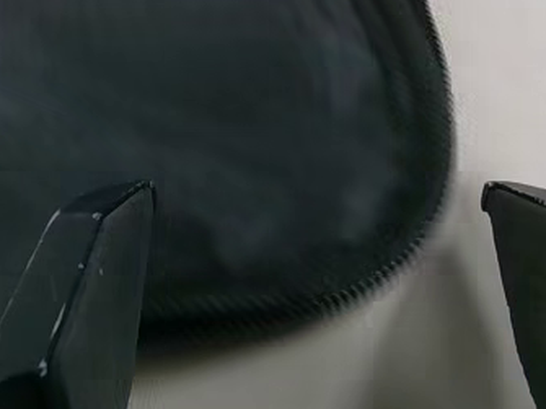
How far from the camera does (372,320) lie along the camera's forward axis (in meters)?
0.111

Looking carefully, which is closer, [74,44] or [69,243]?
[69,243]

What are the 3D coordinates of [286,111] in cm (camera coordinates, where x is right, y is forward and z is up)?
(0.2, 12.4, 1.8)

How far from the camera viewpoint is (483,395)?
4.11 inches

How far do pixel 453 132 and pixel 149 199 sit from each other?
0.183 feet

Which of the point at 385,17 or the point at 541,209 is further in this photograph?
the point at 385,17

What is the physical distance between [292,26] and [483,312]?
0.067 m

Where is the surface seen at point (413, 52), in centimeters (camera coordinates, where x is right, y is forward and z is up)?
(2.8, 12.6, 3.0)

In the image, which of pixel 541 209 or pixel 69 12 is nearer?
pixel 541 209

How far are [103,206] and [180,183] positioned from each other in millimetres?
36

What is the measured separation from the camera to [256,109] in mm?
124

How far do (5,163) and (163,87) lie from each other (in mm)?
35

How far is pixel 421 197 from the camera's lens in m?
0.112

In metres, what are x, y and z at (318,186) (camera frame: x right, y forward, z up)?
(0.008, 0.117, 0.003)

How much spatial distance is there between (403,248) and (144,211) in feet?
0.145

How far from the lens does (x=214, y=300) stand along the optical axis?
4.21 inches

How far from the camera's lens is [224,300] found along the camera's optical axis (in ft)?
0.352

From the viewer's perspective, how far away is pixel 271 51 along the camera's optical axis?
0.423 ft

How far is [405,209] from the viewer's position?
11.3 centimetres

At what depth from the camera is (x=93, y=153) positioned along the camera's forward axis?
0.407 feet

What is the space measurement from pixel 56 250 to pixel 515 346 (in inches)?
2.61
